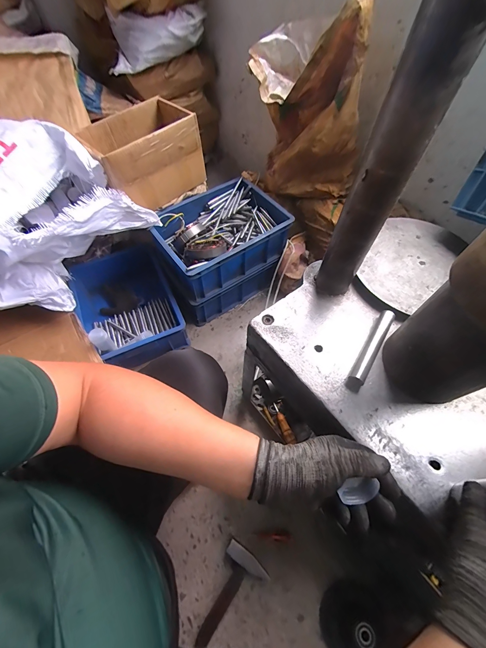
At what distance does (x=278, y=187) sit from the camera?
39.41 inches

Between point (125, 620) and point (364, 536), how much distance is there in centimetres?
60.8

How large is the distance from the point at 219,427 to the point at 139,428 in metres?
0.089

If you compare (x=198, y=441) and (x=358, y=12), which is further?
(x=358, y=12)

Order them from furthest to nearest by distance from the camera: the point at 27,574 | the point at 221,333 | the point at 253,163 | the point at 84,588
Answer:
the point at 253,163 > the point at 221,333 > the point at 84,588 > the point at 27,574

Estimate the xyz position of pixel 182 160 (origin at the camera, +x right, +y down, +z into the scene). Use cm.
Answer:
(-19.2, -51.6, 86.1)

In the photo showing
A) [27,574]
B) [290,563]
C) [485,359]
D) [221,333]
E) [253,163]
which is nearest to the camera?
[27,574]

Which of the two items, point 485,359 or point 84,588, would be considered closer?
point 84,588

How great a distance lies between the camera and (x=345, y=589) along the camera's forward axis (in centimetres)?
63.5

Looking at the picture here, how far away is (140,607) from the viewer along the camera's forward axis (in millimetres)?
290

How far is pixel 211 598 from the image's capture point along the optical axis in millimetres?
639

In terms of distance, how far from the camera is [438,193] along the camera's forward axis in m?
0.833

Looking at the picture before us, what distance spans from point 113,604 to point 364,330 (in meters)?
0.491

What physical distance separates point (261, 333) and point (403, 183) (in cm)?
29.1

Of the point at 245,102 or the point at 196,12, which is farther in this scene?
the point at 245,102

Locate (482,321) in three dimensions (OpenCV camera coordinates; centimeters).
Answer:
(23.8, -0.2, 27.1)

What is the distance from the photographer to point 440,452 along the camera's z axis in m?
0.391

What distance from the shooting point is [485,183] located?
505 mm

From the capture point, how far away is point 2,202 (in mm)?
709

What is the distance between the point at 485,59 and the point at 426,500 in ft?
3.193

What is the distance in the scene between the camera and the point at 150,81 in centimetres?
116.8

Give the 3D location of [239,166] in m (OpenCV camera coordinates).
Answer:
(-0.020, -0.887, 1.540)

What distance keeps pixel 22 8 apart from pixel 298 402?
1.995 metres
